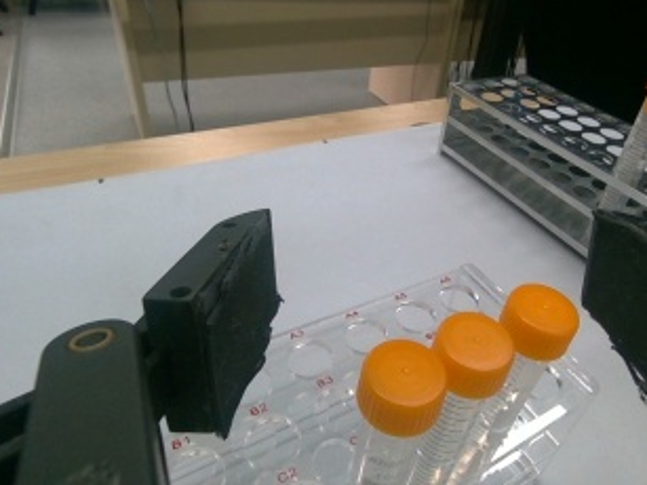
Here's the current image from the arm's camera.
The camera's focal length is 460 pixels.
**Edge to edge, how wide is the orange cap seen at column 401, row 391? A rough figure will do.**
About 2 cm

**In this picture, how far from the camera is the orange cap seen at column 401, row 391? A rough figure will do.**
About 10 cm

